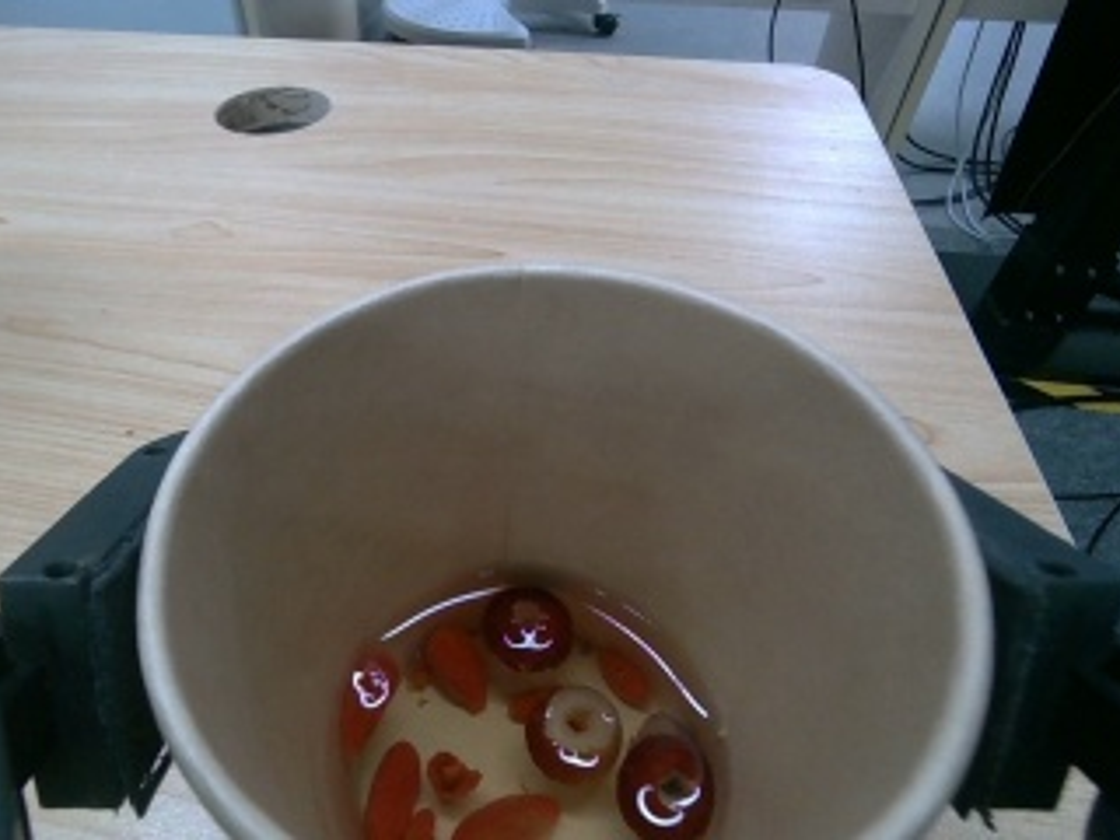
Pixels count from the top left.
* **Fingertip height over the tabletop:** 5 cm
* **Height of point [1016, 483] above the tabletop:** 0 cm
